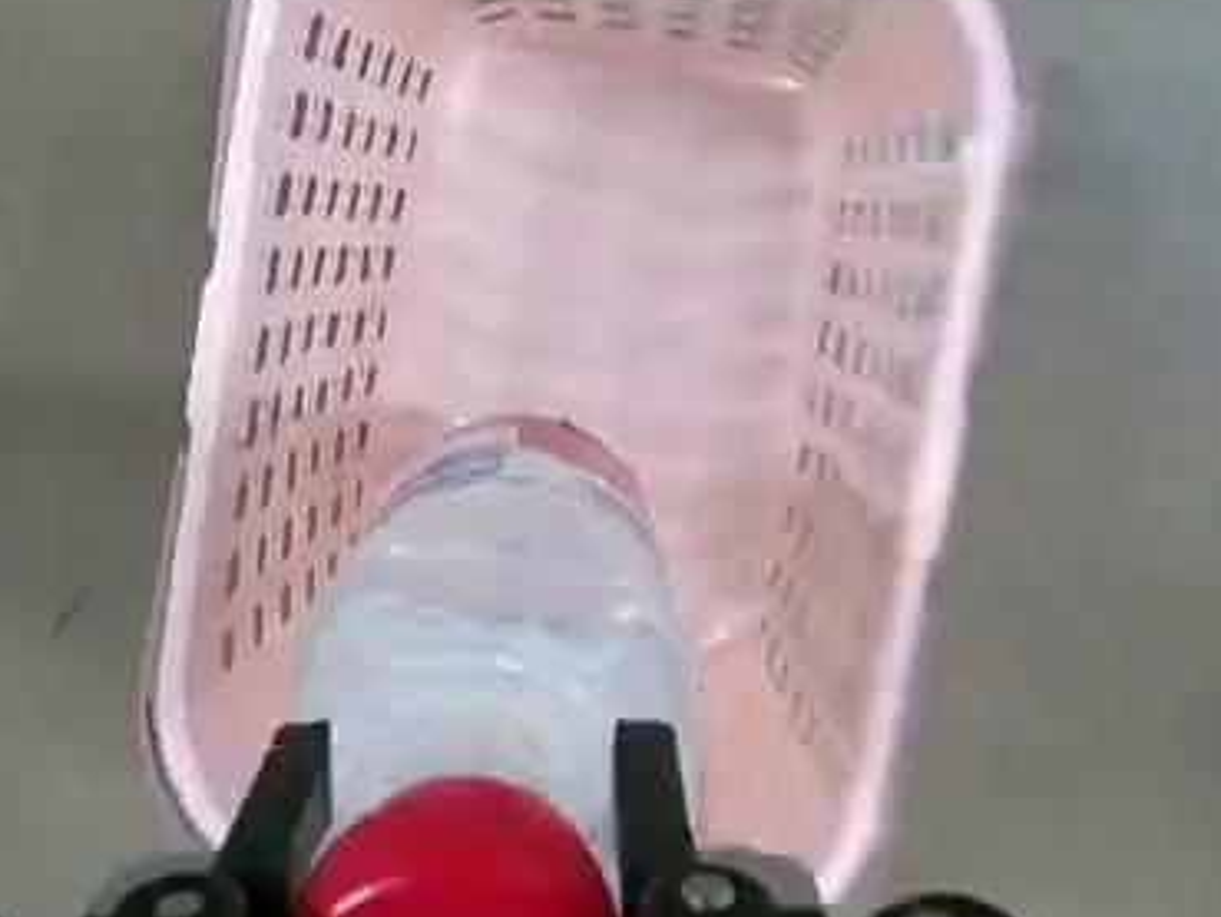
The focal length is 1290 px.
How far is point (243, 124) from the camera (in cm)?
31.7
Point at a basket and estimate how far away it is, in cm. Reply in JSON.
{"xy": [620, 114], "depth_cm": 47.3}
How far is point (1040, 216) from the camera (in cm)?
47.1
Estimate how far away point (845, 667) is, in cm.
35.6
